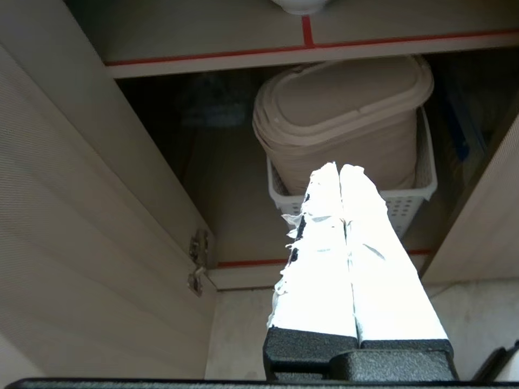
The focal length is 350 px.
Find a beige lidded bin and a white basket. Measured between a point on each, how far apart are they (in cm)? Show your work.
Beige lidded bin: pixel (341, 113), depth ≈ 45.3 cm
White basket: pixel (411, 202), depth ≈ 55.3 cm
Difference across the image ≈ 16.9 cm
Depth difference = 55.3 - 45.3 = 10.0 cm
Total distance = √(difference across the image² + depth difference²) = √(16.9² + 10.0²) = 19.6 cm
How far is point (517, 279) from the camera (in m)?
0.719
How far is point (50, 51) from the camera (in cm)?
30.0
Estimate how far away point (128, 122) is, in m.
0.418
